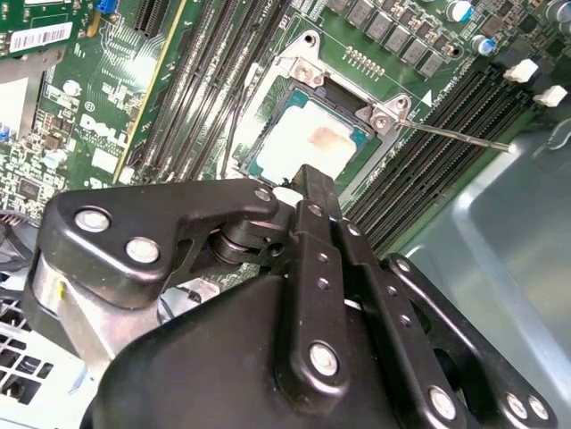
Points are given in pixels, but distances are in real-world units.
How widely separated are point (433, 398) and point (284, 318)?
31 millimetres

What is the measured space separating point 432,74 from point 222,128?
107mm

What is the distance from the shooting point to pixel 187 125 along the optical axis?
187 mm

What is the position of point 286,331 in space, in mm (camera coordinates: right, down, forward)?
(1, 22, 67)

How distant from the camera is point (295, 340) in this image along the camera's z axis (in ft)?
0.205

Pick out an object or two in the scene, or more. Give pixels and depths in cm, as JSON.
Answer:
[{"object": "cpu", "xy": [303, 142], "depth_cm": 18.5}]

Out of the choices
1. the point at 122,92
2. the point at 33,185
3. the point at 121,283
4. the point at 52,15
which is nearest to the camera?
the point at 121,283

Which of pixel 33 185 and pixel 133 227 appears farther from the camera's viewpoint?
pixel 33 185

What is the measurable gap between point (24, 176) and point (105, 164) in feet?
0.177

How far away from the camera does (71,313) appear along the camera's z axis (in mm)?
68

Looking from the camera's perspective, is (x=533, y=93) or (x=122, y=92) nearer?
(x=533, y=93)

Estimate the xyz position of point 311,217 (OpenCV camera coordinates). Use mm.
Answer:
(9, 2, 116)

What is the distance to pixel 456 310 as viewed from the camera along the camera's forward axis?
10.9cm

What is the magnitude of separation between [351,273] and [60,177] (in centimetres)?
19.2

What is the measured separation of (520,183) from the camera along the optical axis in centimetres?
17.6

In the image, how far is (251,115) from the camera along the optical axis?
0.185 meters

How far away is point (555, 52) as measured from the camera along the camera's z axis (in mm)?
164

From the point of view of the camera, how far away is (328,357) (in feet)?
0.206
